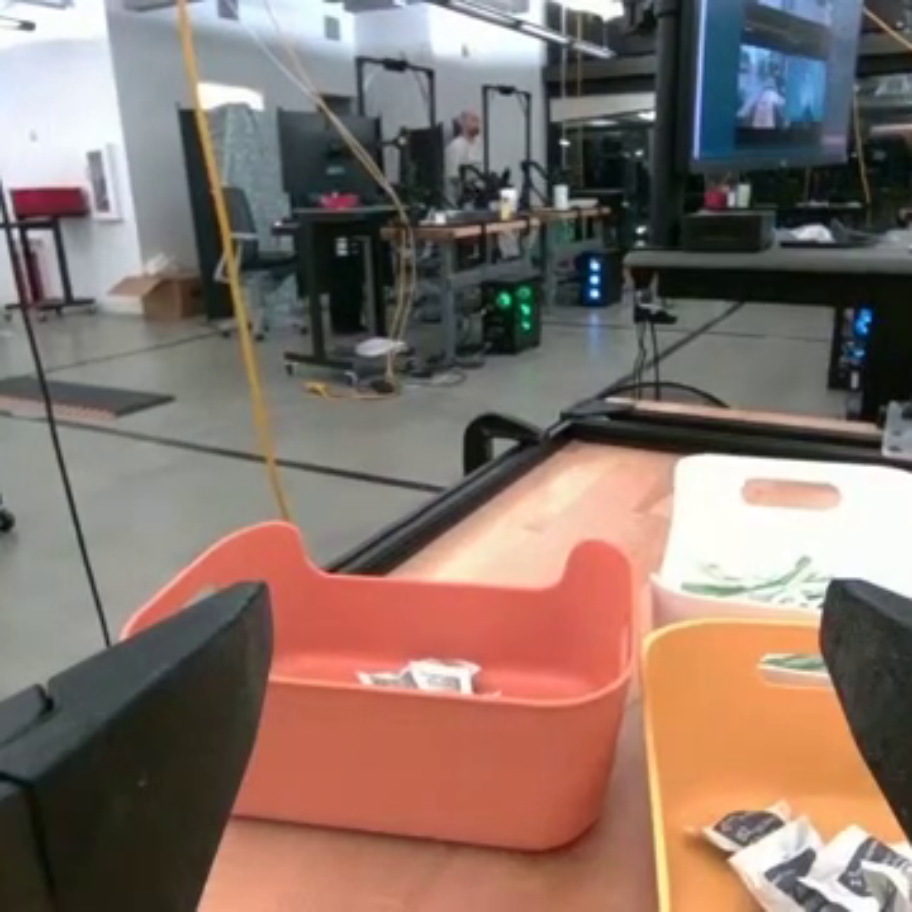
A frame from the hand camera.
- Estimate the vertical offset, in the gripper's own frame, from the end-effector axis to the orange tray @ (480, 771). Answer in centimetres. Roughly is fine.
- 15 centimetres down
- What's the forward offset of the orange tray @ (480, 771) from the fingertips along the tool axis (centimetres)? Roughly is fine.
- approximately 14 centimetres
